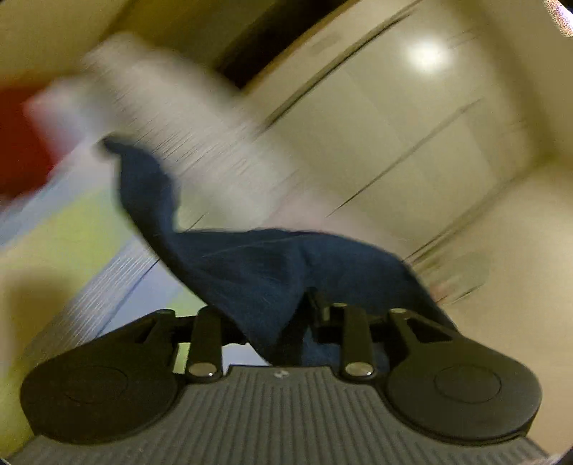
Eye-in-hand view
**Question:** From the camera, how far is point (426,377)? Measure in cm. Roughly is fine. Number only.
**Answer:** 5

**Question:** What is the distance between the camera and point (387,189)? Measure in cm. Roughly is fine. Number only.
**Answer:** 215

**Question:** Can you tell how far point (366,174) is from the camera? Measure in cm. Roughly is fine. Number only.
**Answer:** 212

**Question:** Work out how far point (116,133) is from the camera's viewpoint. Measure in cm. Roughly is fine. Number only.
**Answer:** 58

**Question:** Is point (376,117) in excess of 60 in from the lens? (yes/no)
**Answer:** yes

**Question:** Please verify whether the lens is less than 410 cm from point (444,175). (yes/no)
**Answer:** yes

